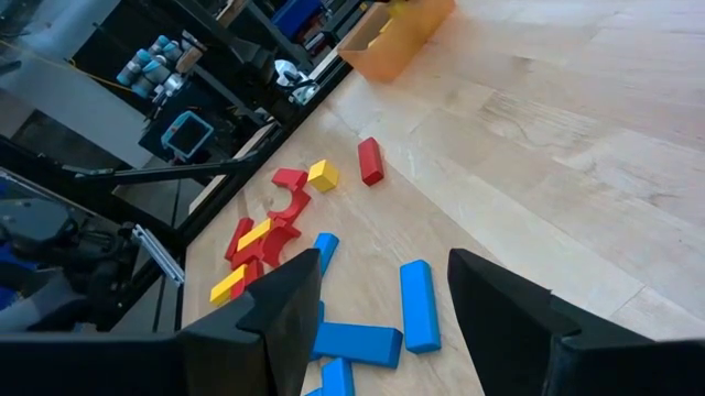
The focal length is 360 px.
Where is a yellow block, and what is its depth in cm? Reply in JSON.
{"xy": [324, 175], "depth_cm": 49.7}
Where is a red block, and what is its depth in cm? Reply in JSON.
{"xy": [368, 147], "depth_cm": 47.6}
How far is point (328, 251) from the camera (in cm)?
42.1
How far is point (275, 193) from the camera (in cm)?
62.3
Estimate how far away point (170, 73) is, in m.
2.462
